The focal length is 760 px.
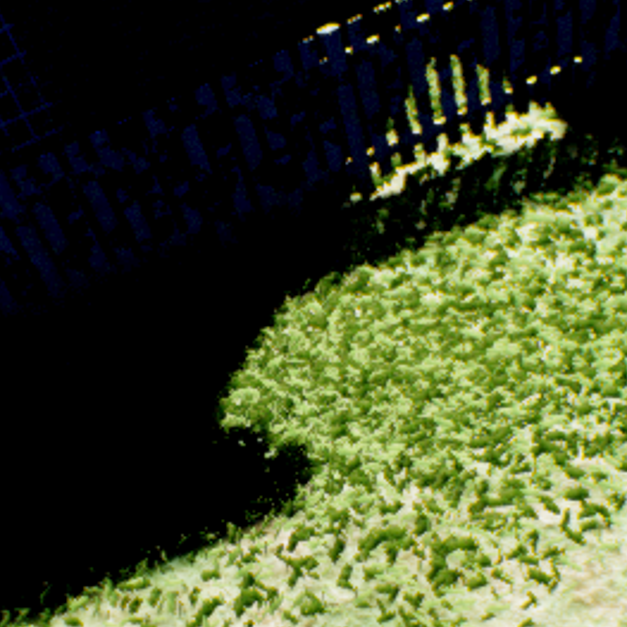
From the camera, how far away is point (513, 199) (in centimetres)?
609

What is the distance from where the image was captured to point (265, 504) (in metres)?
4.01

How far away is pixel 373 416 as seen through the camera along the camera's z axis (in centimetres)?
438

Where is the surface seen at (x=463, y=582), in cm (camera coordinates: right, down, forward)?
(68, 125, 343)

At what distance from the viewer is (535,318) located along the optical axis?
15.8 ft

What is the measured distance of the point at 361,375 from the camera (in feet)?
15.2

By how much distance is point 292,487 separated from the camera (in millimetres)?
4014

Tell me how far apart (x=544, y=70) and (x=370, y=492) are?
4.25 m

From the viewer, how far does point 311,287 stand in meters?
5.70

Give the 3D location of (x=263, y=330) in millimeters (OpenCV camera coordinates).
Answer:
(-360, 141, 5229)

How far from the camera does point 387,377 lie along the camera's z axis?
458 centimetres

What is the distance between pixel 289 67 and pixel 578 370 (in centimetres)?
310

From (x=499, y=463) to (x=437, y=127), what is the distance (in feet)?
11.5

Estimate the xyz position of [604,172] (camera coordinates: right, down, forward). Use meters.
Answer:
(2.15, -1.00, 6.13)

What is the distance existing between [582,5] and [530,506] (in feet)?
14.8

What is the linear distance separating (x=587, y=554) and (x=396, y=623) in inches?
36.1

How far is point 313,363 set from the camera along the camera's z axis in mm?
4898
